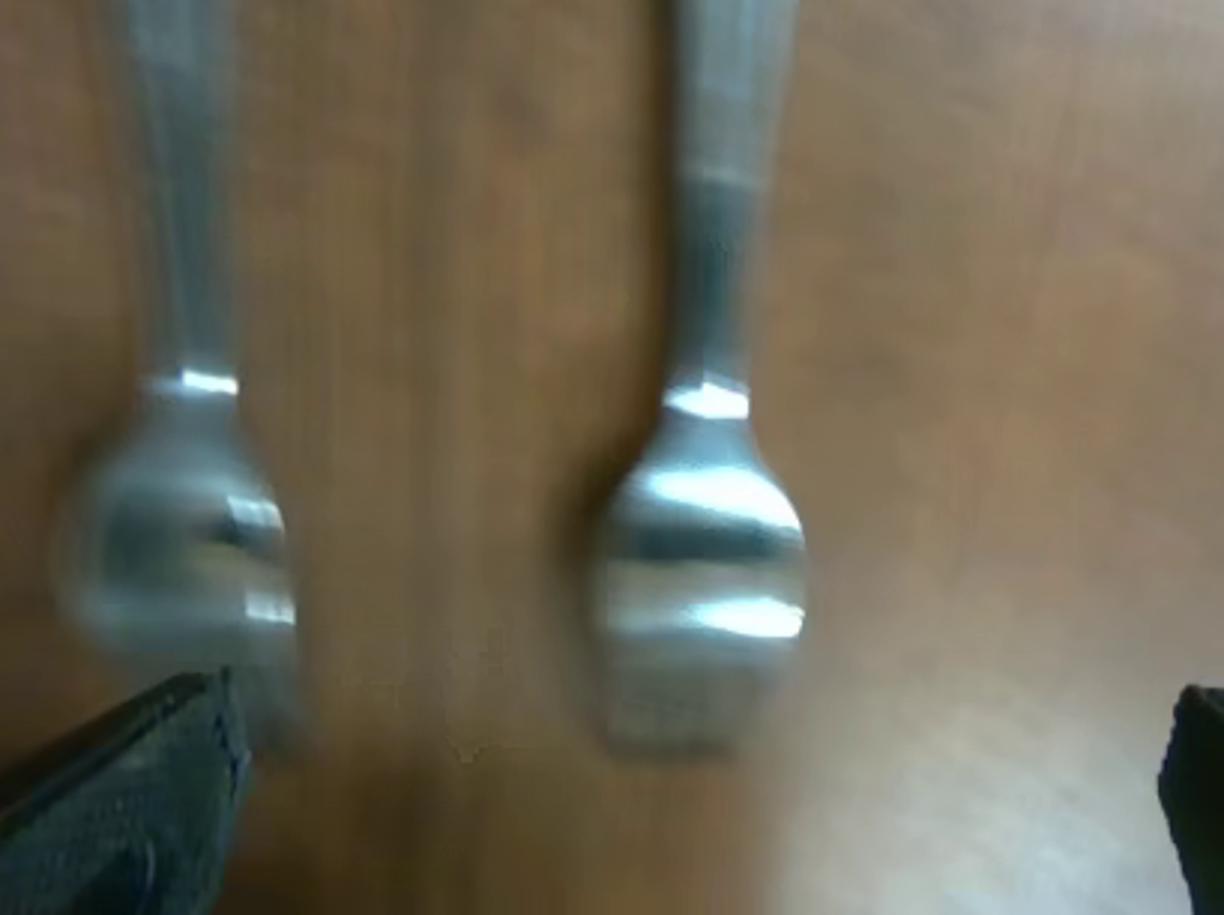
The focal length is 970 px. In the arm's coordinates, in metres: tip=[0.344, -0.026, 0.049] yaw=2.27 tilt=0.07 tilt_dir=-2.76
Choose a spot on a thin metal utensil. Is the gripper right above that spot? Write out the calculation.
Thin metal utensil: at (698, 569)
Spot straight below the gripper: (687, 463)
Offset right in the image ≈ 0.002 m
Offset up in the image ≈ -0.018 m
Image right, in the arm's axes = (cos(yaw), sin(yaw)) = (cos(2.27), sin(2.27)) = (-0.644, 0.765)
Image up, in the arm's axes = (-sin(yaw), cos(yaw)) = (-0.765, -0.644)
Move = offset right × image right + offset up × image up = 0.002 × (-0.644, 0.765) + (-0.018) × (-0.765, -0.644) = (0.012, 0.013) m
New position = tip + move = (0.344, -0.026) + (0.012, 0.013) = (0.356, -0.013) m
Distance to move = √(0.012² + 0.013²) = 0.018 m
Lined up (within 0.02 m)? 0.018 < 0.02, so yes
